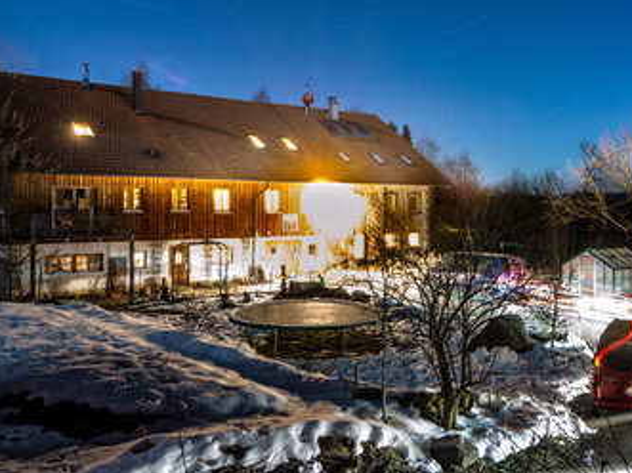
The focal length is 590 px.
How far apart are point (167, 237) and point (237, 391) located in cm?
1818

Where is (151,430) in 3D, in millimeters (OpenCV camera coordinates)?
(-2439, 2953, 9709)

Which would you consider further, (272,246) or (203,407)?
(272,246)

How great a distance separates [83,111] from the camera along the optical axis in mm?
29809

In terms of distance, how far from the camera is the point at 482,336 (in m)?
16.4

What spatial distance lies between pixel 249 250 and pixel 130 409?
1965 cm

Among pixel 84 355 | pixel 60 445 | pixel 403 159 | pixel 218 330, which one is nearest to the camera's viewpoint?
pixel 60 445

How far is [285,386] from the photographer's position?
12.5 meters

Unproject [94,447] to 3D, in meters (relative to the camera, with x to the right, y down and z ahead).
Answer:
(-3.13, 3.04, 9.34)

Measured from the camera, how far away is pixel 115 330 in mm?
16756

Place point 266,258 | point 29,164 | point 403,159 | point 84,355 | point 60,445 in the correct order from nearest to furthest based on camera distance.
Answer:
point 60,445, point 84,355, point 29,164, point 266,258, point 403,159

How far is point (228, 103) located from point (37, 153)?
41.3 ft

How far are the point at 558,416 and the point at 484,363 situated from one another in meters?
3.88

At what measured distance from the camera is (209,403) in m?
10.6

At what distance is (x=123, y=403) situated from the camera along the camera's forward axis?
1076cm

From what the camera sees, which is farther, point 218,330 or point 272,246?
point 272,246

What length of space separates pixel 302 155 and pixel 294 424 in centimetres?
2526

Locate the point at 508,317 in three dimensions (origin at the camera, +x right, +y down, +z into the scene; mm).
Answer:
(5463, 2292, 16201)

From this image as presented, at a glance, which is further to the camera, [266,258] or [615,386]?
[266,258]

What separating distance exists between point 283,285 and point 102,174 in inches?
354

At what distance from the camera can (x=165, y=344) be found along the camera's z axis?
52.7ft

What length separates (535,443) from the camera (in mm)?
9560

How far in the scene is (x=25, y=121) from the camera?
27.1 meters
